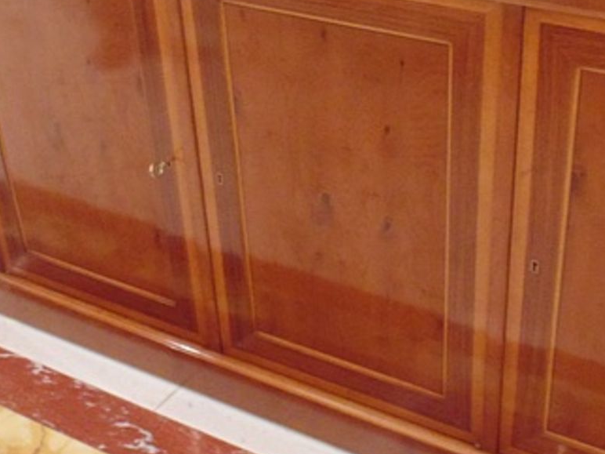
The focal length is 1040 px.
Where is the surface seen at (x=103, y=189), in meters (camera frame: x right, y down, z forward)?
(-0.34, -0.07, 1.84)

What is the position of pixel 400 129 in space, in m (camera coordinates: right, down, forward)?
(0.13, -0.13, 1.41)

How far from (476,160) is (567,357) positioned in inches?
12.4

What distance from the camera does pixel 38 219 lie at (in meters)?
2.00

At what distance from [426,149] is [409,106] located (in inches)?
2.5

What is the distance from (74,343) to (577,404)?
105cm

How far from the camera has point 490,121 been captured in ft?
4.34

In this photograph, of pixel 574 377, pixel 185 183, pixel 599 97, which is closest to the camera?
pixel 599 97

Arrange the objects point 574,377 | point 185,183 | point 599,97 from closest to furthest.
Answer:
point 599,97, point 574,377, point 185,183

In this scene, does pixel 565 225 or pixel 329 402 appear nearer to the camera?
pixel 565 225

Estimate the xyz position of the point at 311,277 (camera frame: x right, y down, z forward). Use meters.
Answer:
(0.02, 0.08, 1.65)

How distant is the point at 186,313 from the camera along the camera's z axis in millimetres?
1881

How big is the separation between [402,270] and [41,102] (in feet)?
2.34

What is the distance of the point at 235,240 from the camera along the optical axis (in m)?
1.71

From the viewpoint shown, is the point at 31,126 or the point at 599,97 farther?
the point at 31,126

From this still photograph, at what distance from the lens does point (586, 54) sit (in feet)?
3.95

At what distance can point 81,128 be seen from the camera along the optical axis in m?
1.79

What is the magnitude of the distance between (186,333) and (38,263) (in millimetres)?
360

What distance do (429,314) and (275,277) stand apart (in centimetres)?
29

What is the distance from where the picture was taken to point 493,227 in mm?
1402

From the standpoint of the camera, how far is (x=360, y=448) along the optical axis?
1.76 m

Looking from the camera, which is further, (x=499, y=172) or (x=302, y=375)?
(x=302, y=375)

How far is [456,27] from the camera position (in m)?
1.28
